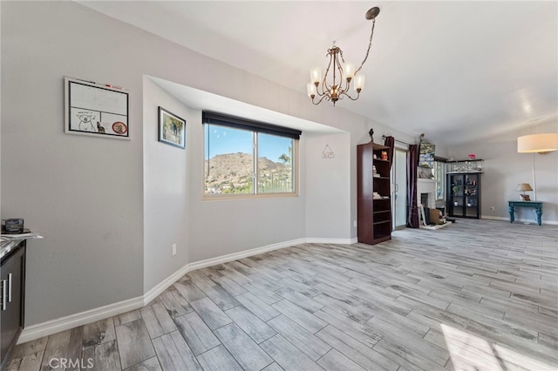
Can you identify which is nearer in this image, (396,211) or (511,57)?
(511,57)

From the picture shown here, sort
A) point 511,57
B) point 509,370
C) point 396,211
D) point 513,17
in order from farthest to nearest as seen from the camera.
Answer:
point 396,211, point 511,57, point 513,17, point 509,370

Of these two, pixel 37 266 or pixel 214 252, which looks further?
pixel 214 252

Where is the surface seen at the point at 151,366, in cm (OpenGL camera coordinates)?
(-82, -116, -139)

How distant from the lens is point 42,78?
1.66 m

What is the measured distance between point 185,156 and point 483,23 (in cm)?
392

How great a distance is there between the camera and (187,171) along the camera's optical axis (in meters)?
2.97

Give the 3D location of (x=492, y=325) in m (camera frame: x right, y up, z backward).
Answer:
(1.78, -1.17, -1.81)

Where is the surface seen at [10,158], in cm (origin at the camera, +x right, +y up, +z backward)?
(-194, 20, -157)

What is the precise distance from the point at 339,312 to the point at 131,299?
6.36 feet

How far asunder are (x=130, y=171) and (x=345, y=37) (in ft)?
8.85

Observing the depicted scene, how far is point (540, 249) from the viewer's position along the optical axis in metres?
3.98

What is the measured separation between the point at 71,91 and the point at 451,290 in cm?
412

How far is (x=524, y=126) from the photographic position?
6738 mm

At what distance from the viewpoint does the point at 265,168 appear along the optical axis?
3904 millimetres

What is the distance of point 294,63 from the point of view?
112 inches

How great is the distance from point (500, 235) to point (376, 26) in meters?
5.75

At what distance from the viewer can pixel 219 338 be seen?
1.65 m

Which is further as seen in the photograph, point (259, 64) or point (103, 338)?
point (259, 64)

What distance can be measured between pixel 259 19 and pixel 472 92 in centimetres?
434

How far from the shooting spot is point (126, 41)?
78.4 inches

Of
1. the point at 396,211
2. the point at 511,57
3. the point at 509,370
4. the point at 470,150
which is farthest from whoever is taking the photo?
the point at 470,150

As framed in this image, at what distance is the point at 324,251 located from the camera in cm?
382
